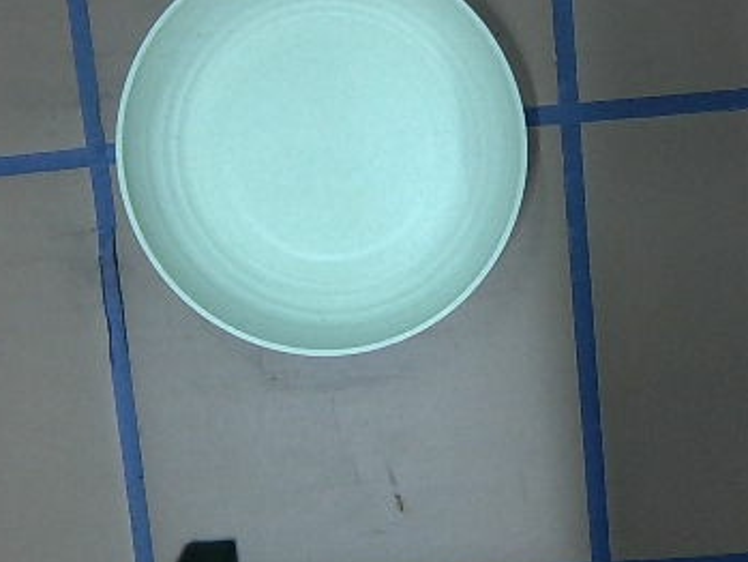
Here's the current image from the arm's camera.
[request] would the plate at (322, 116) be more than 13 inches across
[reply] No.
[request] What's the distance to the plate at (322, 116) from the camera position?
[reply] Approximately 0.500 meters.
